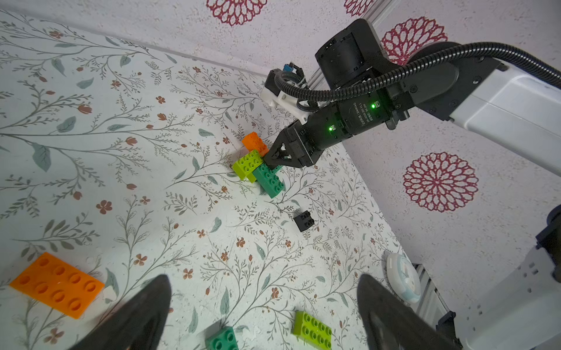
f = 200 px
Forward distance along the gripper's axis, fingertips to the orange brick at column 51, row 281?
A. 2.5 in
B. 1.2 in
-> A.
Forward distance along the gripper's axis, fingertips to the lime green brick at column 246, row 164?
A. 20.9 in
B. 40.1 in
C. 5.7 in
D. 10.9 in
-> D.
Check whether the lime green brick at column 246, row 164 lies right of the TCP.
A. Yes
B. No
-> B.
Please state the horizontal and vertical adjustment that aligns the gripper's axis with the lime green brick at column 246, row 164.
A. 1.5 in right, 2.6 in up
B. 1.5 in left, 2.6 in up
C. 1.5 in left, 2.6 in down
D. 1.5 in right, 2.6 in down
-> C.
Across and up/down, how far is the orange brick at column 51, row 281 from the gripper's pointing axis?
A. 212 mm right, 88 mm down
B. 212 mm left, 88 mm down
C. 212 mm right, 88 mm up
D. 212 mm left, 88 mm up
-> B.
